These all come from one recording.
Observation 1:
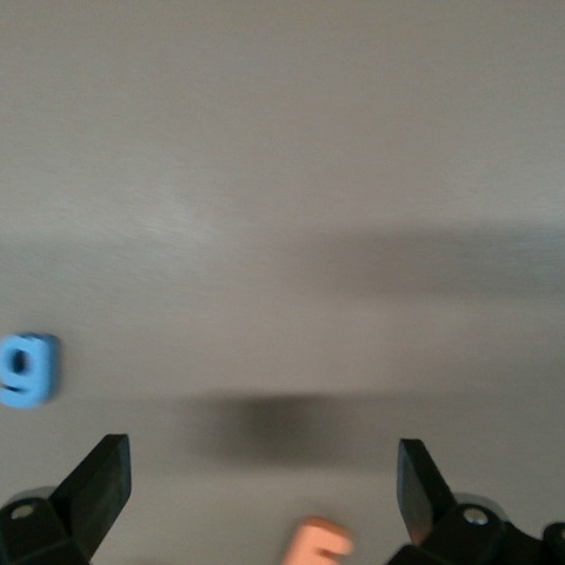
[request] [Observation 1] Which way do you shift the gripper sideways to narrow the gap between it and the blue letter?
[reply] left
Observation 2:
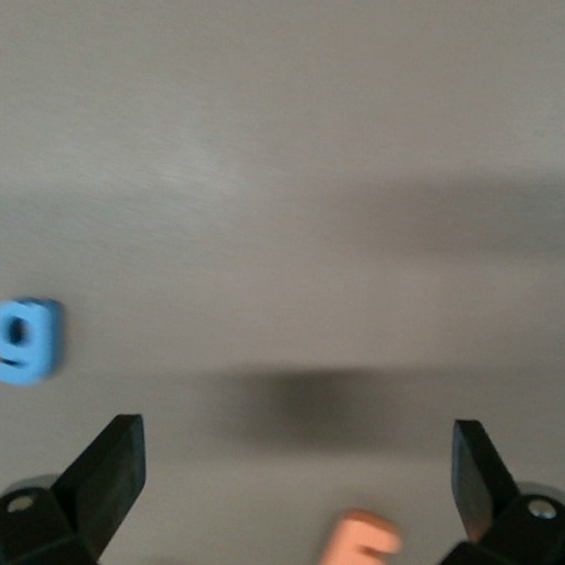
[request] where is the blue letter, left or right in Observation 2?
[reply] left
